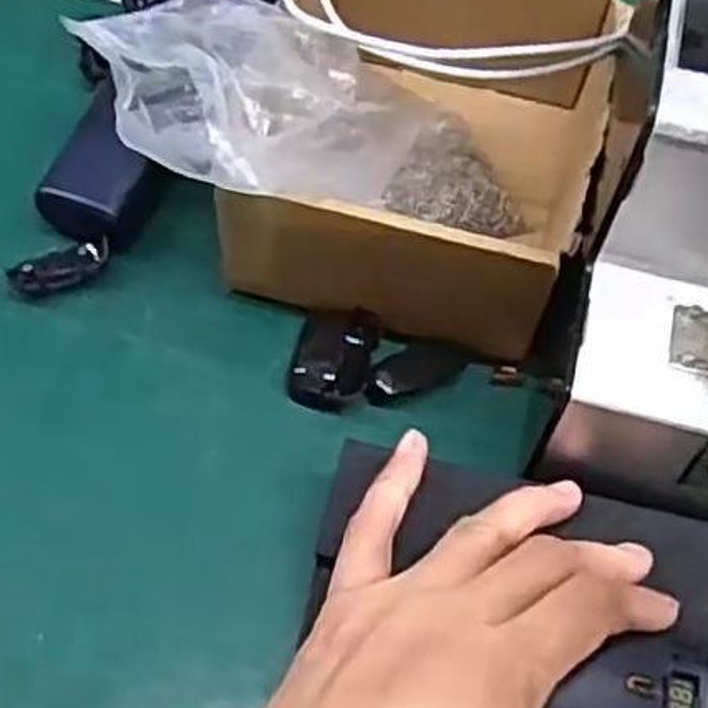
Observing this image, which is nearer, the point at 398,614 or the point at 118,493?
the point at 398,614

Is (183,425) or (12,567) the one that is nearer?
(12,567)

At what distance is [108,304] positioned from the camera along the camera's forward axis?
0.42m

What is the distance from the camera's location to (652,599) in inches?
12.50

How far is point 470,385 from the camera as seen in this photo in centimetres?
41.5

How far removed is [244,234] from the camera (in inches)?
15.76

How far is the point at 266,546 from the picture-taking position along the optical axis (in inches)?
14.74

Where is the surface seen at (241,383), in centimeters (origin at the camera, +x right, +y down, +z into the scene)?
(-4.6, 1.2, 41.1)

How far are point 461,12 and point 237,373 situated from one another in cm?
21.6

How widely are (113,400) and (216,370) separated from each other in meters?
0.04

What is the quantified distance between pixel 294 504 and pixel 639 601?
0.13 meters

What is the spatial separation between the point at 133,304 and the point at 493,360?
0.15 metres

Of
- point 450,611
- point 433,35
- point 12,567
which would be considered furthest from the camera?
point 433,35

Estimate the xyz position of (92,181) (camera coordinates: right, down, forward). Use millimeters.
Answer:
(-113, -74, 431)

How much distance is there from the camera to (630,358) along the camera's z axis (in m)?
0.33

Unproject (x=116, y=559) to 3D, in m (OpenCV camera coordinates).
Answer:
(-0.087, 0.076, 0.365)

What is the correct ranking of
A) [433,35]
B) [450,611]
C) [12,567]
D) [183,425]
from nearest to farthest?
[450,611]
[12,567]
[183,425]
[433,35]

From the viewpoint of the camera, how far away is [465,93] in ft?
1.68

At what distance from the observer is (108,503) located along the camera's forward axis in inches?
14.75

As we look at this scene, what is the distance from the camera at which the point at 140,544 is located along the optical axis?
0.37 m

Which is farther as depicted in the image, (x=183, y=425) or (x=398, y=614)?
(x=183, y=425)

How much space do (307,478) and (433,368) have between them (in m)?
0.07
